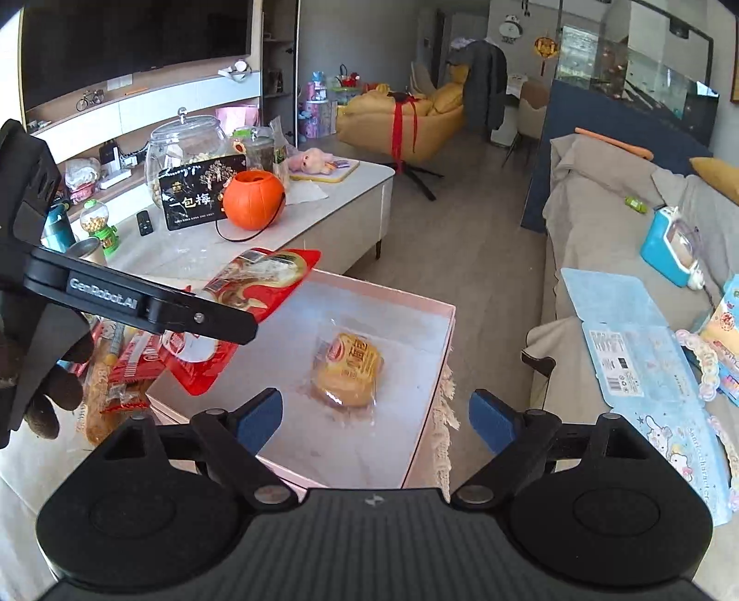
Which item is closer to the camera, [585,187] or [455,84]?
[585,187]

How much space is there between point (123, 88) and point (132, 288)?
2.144 metres

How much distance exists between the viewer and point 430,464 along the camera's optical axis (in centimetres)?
25.6

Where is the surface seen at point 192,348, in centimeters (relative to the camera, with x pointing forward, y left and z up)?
(18.9, 11.1, -2.3)

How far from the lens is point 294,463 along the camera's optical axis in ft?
0.835

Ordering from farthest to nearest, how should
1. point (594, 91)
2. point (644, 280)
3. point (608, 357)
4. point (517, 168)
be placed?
point (517, 168)
point (594, 91)
point (644, 280)
point (608, 357)

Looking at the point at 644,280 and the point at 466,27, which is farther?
the point at 466,27

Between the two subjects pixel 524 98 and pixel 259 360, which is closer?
pixel 259 360

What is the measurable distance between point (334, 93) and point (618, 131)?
2833mm

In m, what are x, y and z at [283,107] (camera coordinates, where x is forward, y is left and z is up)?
(2.454, 0.759, 1.706)

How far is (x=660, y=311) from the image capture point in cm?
57.4

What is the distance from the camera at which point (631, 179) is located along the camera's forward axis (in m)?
1.175

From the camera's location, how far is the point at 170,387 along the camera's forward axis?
0.232 meters

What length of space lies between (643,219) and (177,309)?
147.8 cm

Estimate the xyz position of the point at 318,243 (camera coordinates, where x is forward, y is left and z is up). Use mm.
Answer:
(882, 148, 179)

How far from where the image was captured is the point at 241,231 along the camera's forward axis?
30.35 inches

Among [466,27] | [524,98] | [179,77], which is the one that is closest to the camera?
[179,77]

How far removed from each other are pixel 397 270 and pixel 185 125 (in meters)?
0.982

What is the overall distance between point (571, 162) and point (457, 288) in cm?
80.6

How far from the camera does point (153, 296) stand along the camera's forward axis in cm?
14.2

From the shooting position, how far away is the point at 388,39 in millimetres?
3494

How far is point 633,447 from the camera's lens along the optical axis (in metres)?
0.065

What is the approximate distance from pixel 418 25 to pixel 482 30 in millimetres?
1143
